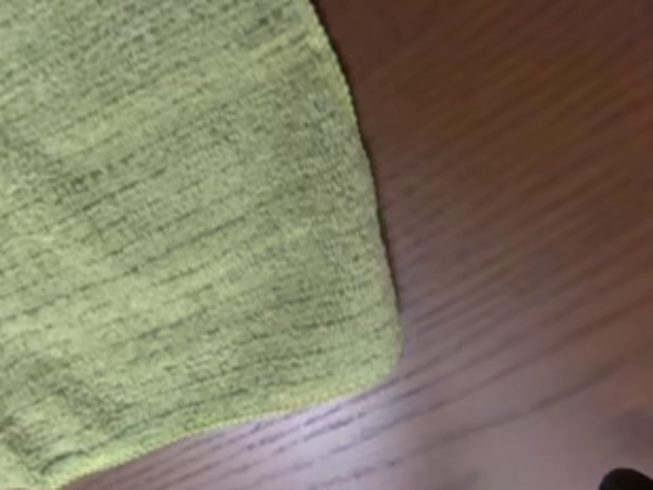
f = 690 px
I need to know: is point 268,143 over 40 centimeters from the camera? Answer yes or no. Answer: no
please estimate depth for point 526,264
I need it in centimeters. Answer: 20.1 centimeters
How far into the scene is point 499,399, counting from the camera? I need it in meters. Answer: 0.222 meters
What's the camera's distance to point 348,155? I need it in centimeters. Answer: 17.9 centimeters
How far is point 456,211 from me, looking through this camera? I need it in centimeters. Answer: 19.4 centimeters
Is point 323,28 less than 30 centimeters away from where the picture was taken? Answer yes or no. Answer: yes
